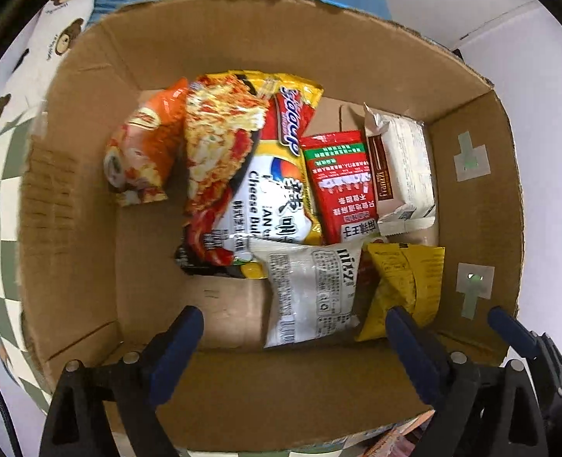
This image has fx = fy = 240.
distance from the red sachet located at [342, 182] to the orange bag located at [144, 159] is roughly six inches
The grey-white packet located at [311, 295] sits six inches from the camera.
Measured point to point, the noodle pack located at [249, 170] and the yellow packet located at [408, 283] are five inches apart.
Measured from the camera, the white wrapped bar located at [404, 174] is seven inches away.
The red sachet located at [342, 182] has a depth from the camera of seven inches.
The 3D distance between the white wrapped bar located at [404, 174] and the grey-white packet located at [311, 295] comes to five inches.
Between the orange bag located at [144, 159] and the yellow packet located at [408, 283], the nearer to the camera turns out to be the orange bag.
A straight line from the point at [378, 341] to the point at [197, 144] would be nine inches long.
